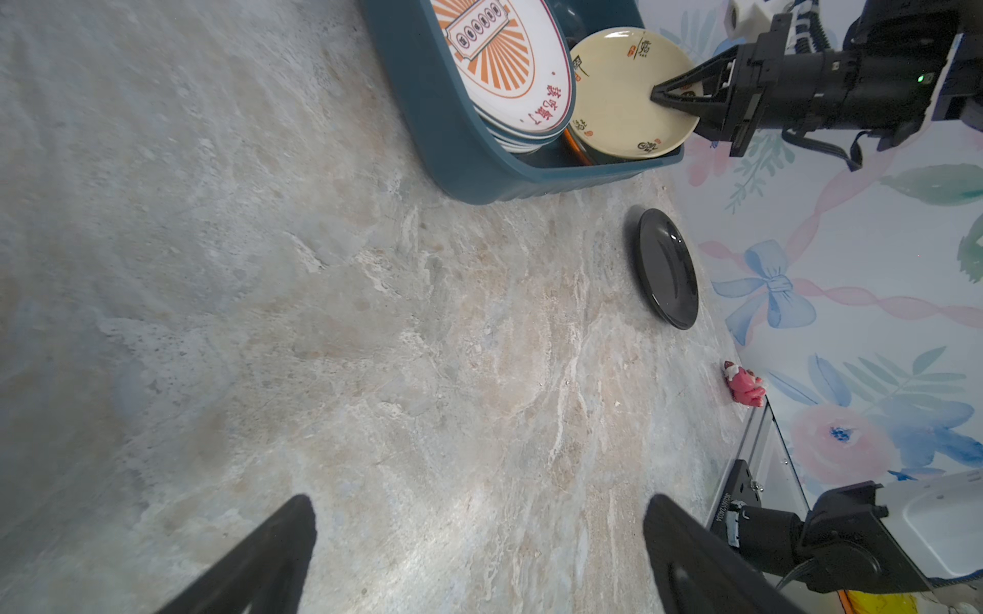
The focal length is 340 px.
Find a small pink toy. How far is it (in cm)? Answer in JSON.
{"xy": [746, 385], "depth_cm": 49.7}
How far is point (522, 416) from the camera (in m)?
0.26
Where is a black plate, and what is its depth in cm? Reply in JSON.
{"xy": [666, 269], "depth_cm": 44.7}
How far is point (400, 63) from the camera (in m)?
0.22
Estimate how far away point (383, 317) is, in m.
0.21
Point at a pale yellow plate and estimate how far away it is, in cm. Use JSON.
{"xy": [618, 90], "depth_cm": 38.0}
